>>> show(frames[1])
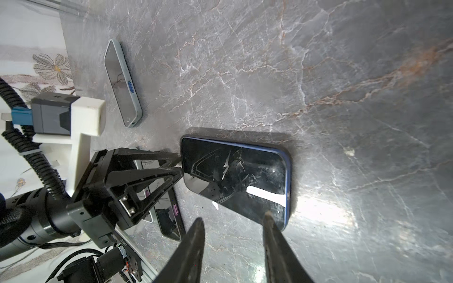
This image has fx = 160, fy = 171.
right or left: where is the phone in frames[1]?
left
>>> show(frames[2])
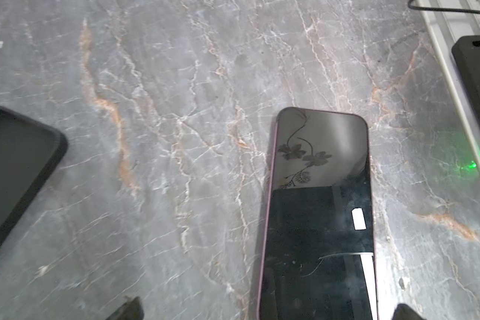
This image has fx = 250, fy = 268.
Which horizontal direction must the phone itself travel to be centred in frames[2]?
left
